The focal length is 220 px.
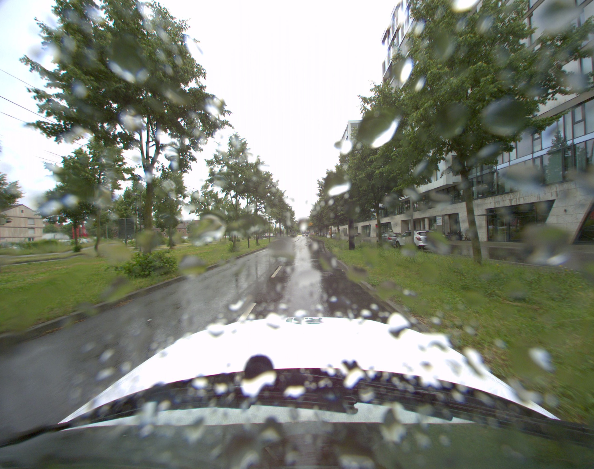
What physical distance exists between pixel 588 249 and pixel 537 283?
14.3 metres

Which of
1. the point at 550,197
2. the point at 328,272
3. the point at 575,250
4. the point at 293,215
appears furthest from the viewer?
the point at 293,215

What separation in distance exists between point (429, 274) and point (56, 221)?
39120 mm

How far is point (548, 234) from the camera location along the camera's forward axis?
17474 millimetres

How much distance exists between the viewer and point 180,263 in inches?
349

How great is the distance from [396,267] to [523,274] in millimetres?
3453

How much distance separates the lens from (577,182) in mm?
15455

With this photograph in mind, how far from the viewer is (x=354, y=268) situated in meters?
8.70

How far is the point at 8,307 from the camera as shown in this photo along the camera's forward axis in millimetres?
4290

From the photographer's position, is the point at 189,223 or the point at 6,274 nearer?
the point at 6,274

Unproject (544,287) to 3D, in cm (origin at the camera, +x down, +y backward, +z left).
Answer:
(105, -432, -474)

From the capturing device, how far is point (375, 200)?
59.7 ft

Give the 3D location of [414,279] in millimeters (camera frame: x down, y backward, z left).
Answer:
(1299, -6330, -3231)

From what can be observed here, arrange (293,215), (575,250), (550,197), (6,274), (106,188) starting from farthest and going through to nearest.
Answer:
(293,215), (106,188), (550,197), (575,250), (6,274)

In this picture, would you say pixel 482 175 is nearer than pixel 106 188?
No

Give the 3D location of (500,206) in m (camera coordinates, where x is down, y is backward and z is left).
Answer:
(-2.57, -21.79, -19.52)

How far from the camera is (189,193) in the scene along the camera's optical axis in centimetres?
3089

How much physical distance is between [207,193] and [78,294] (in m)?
35.9

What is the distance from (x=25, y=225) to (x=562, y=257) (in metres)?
108

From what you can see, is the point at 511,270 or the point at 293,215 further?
the point at 293,215

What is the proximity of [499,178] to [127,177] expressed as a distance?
3011 centimetres

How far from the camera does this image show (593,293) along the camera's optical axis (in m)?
3.61

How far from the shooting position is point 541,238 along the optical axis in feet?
58.9
